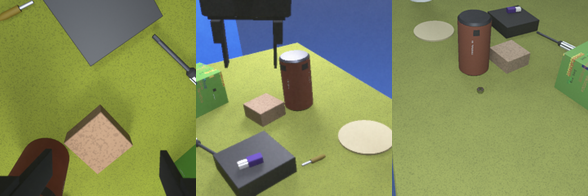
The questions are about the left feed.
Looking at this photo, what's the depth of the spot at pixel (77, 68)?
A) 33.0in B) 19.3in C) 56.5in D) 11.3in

D

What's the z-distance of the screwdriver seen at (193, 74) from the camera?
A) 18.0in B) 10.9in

B

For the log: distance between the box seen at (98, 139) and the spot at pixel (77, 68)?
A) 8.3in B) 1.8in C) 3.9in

C

